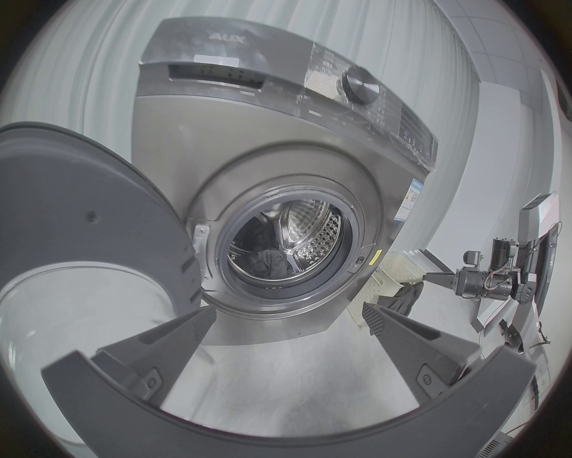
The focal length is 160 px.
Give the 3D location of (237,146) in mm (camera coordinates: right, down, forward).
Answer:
(-63, -107, 182)

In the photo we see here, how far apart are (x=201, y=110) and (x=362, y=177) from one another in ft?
0.90

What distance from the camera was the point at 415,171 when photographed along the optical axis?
274mm

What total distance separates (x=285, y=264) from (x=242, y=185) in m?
0.39

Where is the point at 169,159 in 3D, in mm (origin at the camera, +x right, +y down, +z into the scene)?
(-155, -91, 163)

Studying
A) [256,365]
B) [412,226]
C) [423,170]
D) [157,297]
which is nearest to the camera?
[157,297]

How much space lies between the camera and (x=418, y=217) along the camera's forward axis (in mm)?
1373

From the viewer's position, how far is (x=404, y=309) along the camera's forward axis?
1.794 ft

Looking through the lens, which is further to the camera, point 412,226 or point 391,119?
point 412,226

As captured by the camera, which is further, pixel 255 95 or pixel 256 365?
pixel 256 365

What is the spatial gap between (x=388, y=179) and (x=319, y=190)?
0.510ft

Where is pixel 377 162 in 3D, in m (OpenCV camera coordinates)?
(0.165, -0.120, 0.241)

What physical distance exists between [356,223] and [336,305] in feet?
1.10

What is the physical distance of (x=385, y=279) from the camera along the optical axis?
1.900 feet

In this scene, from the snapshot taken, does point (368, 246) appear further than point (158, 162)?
Yes

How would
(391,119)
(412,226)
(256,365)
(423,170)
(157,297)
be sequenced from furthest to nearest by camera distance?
1. (412,226)
2. (256,365)
3. (423,170)
4. (391,119)
5. (157,297)

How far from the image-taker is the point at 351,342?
61.4 cm

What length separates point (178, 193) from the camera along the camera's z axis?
192mm

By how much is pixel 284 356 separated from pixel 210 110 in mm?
761

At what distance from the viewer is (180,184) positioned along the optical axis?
7.34 inches

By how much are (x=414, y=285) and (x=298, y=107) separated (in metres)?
0.88

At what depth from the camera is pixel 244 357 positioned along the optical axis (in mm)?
472

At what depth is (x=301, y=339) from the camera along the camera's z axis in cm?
59.3
